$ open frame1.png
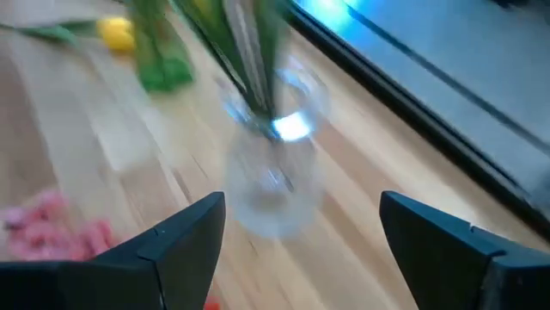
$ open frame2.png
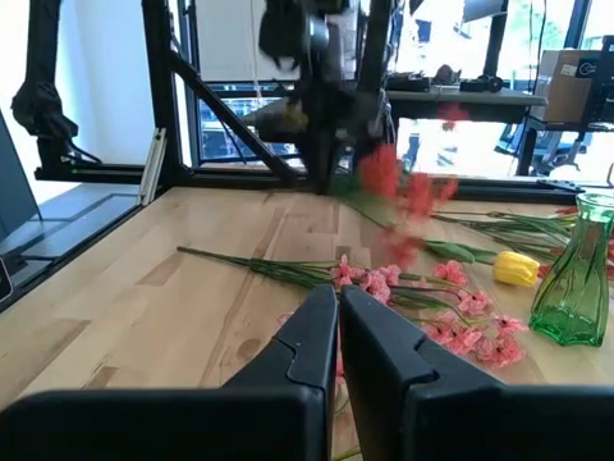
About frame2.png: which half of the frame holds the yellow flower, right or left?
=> Right
